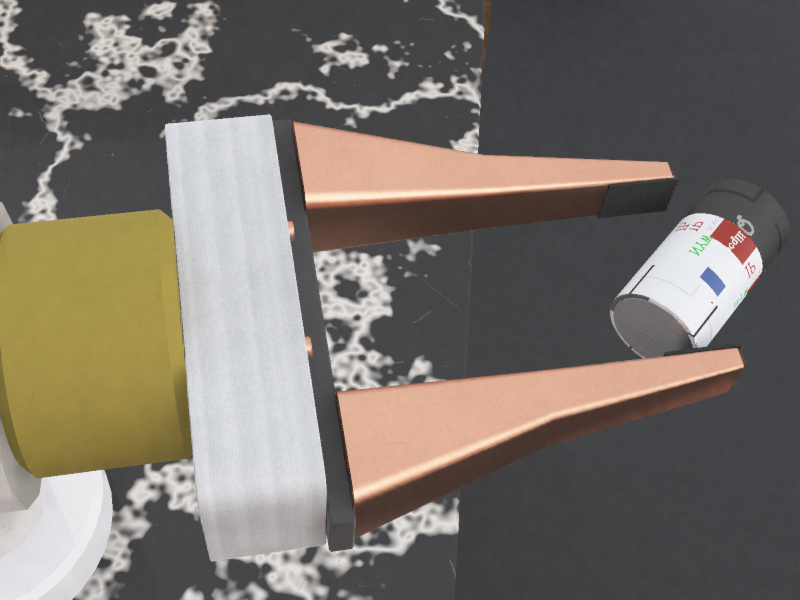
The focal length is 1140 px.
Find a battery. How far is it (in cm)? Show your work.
Pixel: (701, 270)
Edge pixels: (635, 352), (768, 194)
Size in pixels = √((768 − 635)² + (352 − 194)²) = 207 px
Actual size ≈ 5.6 cm
Distance = focal length × actual size ÷ size in pixels = 1140 × 5.6 ÷ 207 = 30.8 cm
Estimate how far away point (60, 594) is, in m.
0.569
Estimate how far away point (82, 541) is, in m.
0.570
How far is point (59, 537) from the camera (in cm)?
56.9
